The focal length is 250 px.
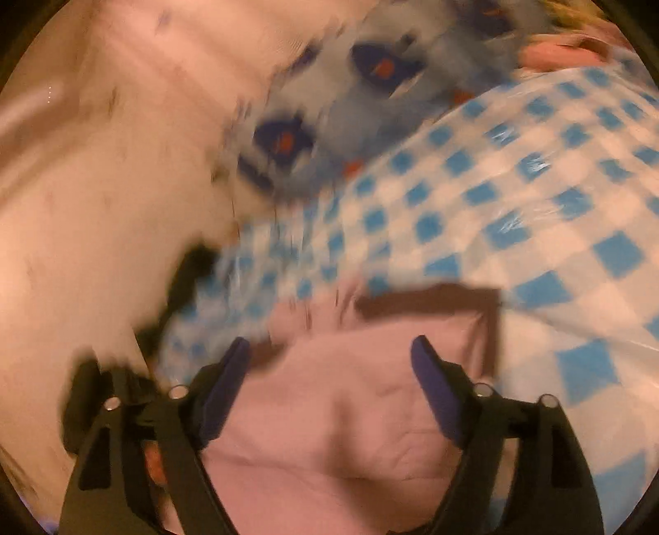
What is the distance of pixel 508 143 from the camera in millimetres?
316

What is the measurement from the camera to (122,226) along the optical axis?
2.824 ft

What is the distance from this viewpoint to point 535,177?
0.843 feet

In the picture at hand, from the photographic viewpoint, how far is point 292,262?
0.71m

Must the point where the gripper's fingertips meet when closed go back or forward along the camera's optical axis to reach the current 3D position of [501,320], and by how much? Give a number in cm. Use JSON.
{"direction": "forward", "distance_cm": 7.2}

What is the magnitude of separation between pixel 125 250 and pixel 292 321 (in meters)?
0.95

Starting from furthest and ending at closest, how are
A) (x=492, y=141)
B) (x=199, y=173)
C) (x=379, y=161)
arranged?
1. (x=199, y=173)
2. (x=379, y=161)
3. (x=492, y=141)

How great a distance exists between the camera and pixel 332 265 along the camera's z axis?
1.773ft

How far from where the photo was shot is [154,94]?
27.37 inches

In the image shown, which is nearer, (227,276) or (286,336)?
(286,336)

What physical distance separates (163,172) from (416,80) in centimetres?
127.8

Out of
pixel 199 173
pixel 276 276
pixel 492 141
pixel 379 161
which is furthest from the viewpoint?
pixel 199 173

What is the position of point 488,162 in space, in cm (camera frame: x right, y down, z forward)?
(27.6, -19.8, 34.4)

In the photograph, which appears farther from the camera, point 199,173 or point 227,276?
point 199,173

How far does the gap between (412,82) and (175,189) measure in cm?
120.5

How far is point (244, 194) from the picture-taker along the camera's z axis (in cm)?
108.4

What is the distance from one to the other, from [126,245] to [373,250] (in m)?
1.05

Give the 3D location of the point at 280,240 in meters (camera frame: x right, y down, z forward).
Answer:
(-0.152, -0.114, 0.781)

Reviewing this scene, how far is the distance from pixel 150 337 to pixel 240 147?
0.76m

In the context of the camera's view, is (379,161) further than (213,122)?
No

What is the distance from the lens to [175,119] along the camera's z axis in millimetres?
895

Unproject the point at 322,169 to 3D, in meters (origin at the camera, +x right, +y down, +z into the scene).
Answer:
(-0.025, -0.392, 0.872)

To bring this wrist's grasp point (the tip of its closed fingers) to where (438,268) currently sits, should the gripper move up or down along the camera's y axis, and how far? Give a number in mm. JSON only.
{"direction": "up", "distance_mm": 47}

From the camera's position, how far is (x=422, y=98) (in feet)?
2.09

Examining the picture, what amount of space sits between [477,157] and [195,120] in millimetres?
1001

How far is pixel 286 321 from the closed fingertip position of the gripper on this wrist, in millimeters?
323

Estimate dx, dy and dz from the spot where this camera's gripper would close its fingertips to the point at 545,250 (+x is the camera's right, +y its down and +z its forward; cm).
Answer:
(23.3, -6.4, 7.0)
